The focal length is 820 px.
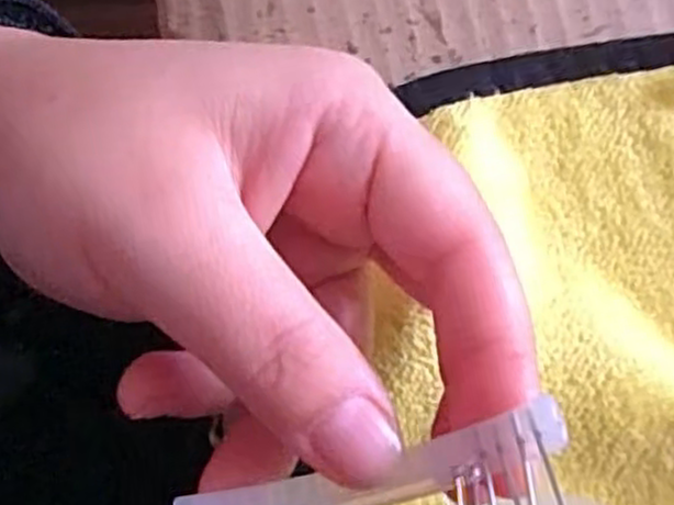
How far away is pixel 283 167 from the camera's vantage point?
138 millimetres

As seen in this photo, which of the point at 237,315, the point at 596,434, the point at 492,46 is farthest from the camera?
the point at 492,46

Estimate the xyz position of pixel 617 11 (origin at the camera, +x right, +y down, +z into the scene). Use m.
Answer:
(0.073, -0.063, 0.214)

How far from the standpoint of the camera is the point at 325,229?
0.151m

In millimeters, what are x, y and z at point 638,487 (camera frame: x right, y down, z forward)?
(69, 54, 192)

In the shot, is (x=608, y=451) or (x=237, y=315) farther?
(x=608, y=451)

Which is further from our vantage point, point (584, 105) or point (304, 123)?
point (584, 105)

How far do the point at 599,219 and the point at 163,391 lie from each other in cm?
11.7

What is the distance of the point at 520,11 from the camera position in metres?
0.214

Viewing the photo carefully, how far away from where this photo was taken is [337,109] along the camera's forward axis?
0.138 meters

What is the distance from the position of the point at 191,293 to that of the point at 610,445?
115mm

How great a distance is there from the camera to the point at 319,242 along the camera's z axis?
0.512 feet

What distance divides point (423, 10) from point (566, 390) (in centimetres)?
10.1

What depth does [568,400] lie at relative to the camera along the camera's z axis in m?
0.187

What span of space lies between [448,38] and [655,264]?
7.6cm

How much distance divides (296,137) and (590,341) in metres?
0.093

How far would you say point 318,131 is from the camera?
137 millimetres

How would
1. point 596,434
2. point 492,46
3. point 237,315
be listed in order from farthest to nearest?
point 492,46 → point 596,434 → point 237,315

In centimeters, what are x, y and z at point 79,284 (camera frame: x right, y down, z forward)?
(-4.3, 0.5, 13.6)

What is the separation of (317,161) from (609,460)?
0.343 feet

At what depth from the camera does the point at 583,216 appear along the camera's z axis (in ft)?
0.665

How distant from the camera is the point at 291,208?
0.482ft

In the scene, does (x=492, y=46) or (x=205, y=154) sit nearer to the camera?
(x=205, y=154)
